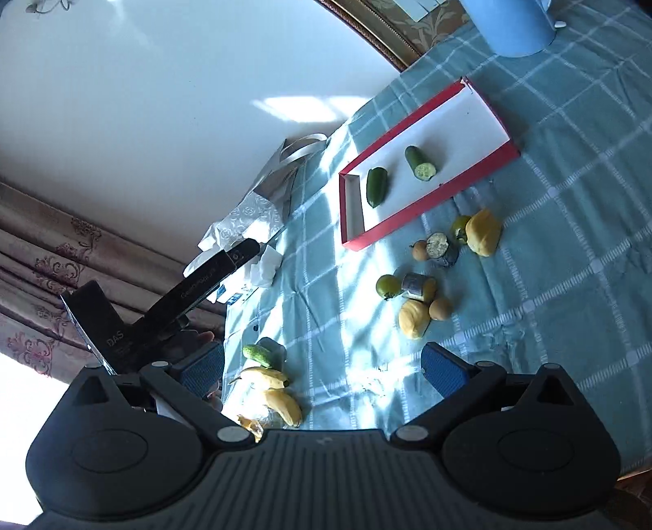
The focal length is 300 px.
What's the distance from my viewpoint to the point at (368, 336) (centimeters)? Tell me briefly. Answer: 42.9 cm from the camera.
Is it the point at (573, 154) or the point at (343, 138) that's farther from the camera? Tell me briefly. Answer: I'd go with the point at (343, 138).
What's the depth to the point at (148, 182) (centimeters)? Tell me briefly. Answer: 99.8 cm, roughly.
